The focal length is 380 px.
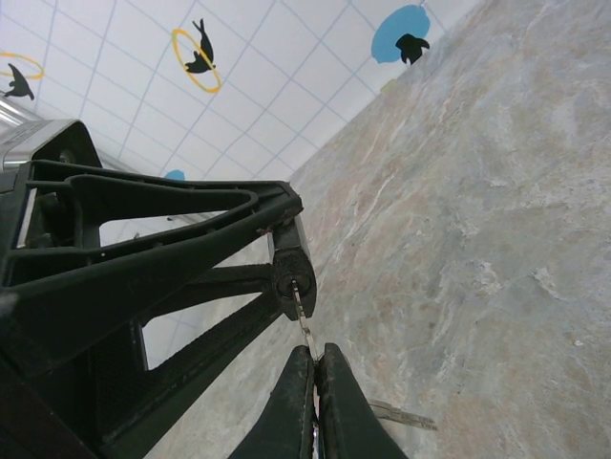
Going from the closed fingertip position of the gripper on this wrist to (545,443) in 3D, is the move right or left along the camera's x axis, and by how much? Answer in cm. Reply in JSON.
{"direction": "right", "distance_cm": 10.9}

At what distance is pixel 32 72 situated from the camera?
654 mm

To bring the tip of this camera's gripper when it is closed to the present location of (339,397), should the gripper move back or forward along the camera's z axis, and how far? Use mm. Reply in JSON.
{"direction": "back", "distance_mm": 28}

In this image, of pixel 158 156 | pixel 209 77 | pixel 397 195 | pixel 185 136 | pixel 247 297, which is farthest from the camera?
pixel 158 156

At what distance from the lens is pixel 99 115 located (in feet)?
2.320

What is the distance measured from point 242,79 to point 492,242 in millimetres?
497

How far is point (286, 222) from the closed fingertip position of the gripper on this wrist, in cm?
4.3

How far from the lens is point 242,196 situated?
117 millimetres

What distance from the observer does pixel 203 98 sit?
650mm

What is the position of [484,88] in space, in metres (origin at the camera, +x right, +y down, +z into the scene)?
(0.164, -0.132, 0.347)

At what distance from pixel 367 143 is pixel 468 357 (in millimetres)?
334

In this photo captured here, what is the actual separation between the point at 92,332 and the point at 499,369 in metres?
0.207

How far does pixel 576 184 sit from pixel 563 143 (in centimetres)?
3.7

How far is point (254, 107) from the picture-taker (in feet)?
2.126

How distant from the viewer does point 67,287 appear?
0.235ft

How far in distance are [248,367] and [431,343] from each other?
0.272 metres

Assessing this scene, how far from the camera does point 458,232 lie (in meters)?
0.284

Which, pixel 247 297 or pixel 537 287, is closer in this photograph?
pixel 537 287

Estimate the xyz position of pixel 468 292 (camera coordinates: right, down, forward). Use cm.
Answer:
(10.7, 4.2, 25.0)

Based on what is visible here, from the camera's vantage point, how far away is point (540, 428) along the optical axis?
0.581 feet

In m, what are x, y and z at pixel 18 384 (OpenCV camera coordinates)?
(-0.058, 0.031, 0.073)

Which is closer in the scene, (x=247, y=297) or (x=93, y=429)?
(x=93, y=429)

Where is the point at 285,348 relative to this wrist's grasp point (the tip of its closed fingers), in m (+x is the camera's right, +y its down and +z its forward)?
(-0.027, 0.094, 0.311)

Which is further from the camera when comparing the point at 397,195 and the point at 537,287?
the point at 397,195

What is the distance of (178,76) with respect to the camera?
62.5 centimetres

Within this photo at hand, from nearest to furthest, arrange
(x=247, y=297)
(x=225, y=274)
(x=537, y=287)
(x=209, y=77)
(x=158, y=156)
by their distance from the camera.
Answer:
(x=225, y=274) → (x=537, y=287) → (x=247, y=297) → (x=209, y=77) → (x=158, y=156)

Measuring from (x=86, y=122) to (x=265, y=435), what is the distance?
0.831m
